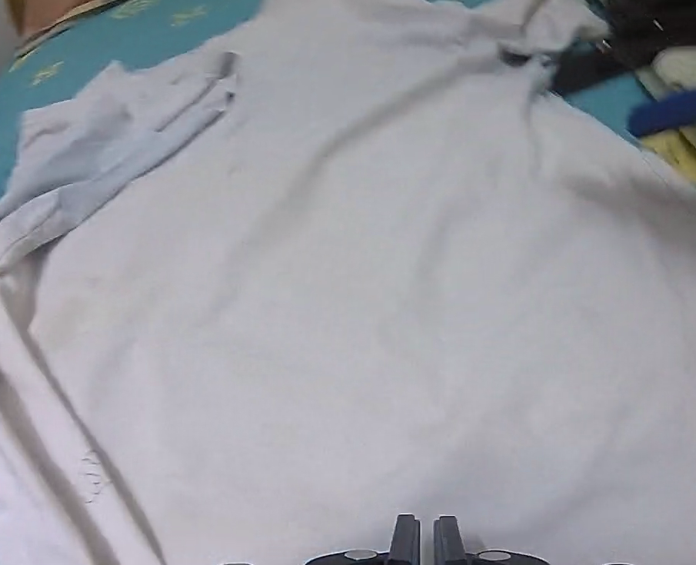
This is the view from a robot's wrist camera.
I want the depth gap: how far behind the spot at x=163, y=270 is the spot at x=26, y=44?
502 millimeters
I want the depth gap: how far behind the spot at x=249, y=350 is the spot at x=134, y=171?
113 millimeters
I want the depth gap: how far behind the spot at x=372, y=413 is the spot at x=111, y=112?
168 millimeters
